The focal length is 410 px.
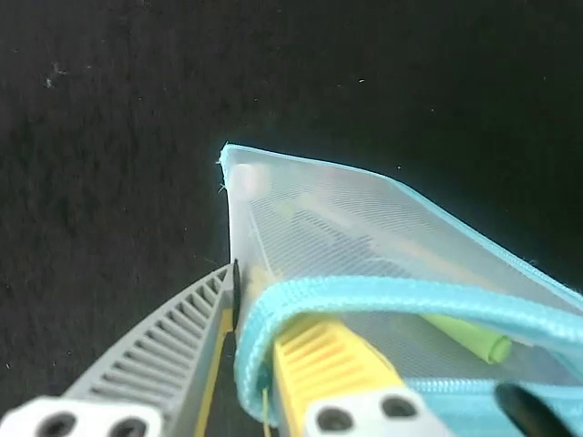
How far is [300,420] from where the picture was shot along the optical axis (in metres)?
0.072

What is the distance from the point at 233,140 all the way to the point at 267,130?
1.02 inches

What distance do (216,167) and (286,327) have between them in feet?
0.728

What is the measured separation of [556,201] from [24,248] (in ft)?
1.277

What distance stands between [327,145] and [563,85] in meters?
0.179

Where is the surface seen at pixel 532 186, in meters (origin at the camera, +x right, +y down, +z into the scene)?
(0.183, -0.020, 0.304)

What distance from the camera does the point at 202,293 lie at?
0.119 meters

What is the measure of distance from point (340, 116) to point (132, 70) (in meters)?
0.157

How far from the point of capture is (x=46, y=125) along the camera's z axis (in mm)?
307

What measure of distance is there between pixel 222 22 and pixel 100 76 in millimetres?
99

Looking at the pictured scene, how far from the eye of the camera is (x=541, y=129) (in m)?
0.304

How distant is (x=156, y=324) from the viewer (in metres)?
0.100

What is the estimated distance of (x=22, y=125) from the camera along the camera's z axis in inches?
12.11

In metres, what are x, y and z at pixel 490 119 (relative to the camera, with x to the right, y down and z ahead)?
(0.152, -0.068, 0.304)

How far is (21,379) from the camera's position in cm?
30.0

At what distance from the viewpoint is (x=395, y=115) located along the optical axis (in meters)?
0.304

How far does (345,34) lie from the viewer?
1.005 ft

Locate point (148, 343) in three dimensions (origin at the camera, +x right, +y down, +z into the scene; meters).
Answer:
(-0.030, 0.029, 0.093)
